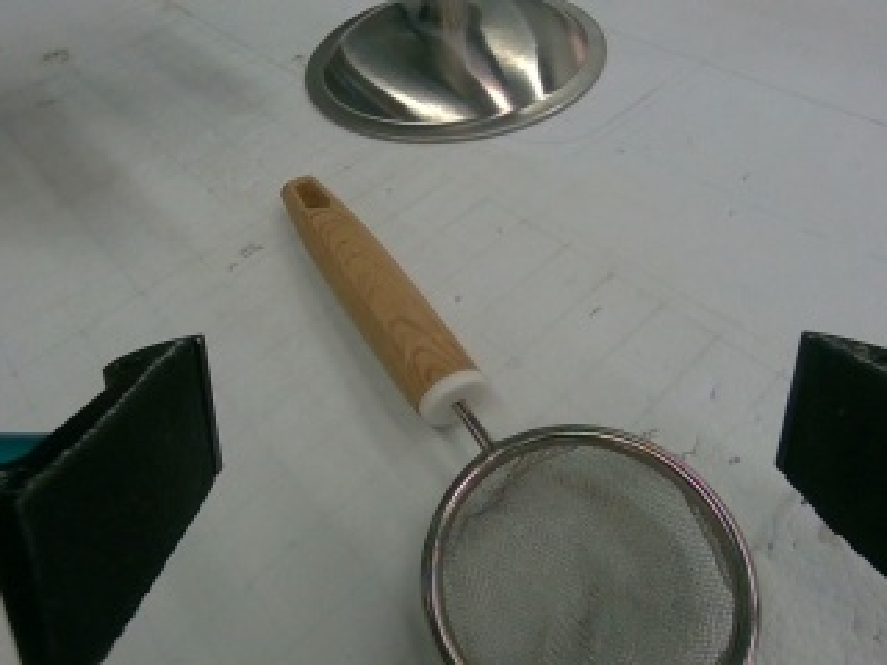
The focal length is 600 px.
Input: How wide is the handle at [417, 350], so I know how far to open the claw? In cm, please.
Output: 2.0 cm
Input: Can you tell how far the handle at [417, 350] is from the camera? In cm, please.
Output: 16.4 cm
